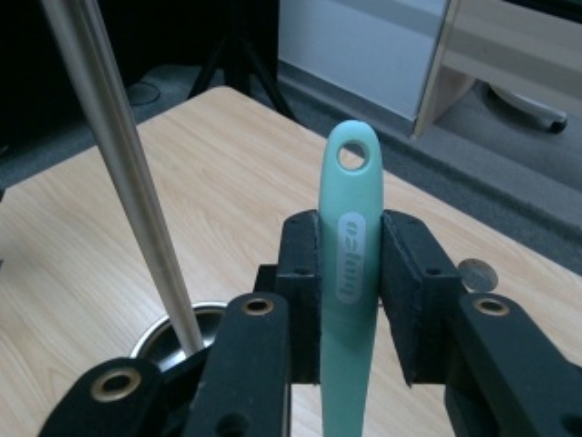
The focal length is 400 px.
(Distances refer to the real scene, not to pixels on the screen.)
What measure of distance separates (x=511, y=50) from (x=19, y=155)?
1.75 meters

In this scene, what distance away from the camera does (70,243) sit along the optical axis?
0.50 metres

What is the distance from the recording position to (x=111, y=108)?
16.8 cm

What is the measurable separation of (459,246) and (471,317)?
1.550ft

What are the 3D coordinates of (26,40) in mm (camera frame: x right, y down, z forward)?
(-867, -584, 1348)

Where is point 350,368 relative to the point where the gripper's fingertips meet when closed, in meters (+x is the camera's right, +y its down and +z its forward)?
(0.002, 0.040, 0.008)

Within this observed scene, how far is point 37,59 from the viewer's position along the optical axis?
55.17 inches

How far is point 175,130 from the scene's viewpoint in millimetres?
653

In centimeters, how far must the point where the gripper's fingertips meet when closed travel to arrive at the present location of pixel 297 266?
3.7

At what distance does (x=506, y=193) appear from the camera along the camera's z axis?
1422 millimetres

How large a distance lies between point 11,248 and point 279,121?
41.5cm

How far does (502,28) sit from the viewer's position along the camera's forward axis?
1.20m

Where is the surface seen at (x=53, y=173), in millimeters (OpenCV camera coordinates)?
(-336, -63, 582)

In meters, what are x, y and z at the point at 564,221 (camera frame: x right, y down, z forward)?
(0.969, 0.010, 1.332)

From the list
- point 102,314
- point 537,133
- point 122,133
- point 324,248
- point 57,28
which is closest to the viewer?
point 324,248

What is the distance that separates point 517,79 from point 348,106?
0.71 meters

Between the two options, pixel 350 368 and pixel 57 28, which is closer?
pixel 350 368

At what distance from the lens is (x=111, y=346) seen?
0.41 meters

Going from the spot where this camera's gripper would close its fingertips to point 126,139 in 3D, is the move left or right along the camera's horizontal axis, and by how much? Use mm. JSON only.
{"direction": "left", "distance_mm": 89}

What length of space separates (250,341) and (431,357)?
3.9 cm

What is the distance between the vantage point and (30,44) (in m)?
1.36

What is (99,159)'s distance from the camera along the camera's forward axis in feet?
1.98

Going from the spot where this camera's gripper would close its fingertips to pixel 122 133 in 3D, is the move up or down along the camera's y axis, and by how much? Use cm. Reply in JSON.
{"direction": "up", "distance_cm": 4.4}

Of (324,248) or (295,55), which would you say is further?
(295,55)

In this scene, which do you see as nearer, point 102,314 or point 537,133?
point 102,314

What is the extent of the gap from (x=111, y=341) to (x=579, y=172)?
1.76m

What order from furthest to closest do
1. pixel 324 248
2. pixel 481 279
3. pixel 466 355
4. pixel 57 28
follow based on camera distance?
pixel 481 279 → pixel 57 28 → pixel 324 248 → pixel 466 355
